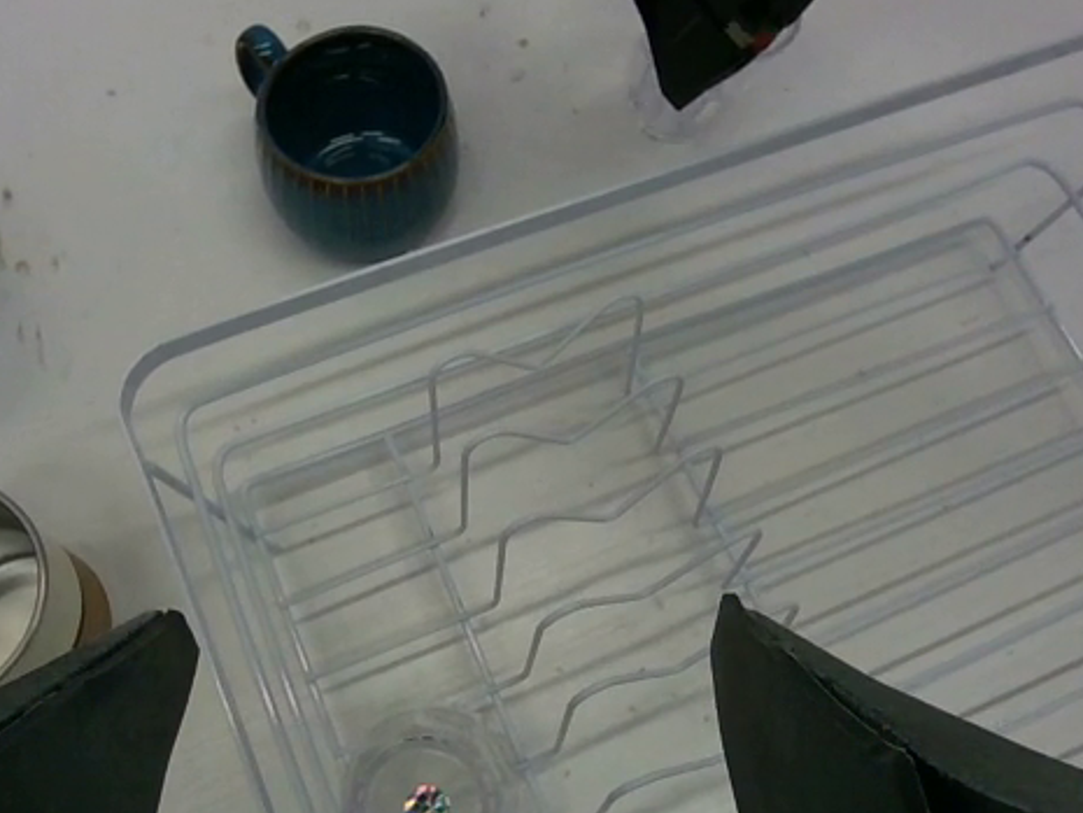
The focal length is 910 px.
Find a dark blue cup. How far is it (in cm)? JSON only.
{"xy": [355, 126], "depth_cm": 40.4}
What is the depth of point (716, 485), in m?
0.39
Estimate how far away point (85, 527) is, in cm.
36.5
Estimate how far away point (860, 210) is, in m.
0.43
